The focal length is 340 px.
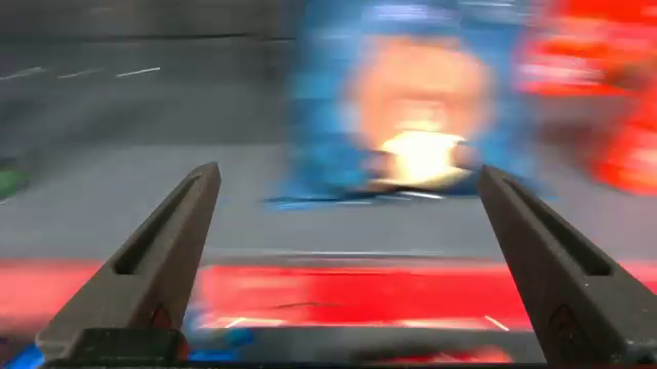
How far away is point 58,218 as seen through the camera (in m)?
0.232

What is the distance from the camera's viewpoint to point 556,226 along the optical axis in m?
0.090

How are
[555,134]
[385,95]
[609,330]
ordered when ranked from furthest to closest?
[555,134], [385,95], [609,330]

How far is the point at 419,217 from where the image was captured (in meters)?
0.225

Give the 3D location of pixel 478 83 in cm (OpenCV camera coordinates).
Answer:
(8.9, -5.9, 19.6)

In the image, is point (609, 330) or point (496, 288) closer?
point (609, 330)

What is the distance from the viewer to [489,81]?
19.7 centimetres

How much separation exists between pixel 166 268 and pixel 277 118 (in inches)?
10.47

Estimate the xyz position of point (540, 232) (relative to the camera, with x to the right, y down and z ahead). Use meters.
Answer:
(0.056, 0.013, 0.088)

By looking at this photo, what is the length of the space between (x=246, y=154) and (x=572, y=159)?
27.0 centimetres

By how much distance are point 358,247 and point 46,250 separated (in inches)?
7.83

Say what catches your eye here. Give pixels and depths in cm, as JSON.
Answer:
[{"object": "blurred blue bag", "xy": [412, 103], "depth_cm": 19.7}]

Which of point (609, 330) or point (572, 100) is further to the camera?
point (572, 100)

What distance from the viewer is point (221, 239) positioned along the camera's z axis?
217 mm

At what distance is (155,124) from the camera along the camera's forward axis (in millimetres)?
325

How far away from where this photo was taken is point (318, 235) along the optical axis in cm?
21.6

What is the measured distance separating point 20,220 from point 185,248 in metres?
0.225

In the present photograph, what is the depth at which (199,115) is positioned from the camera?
1.108 ft
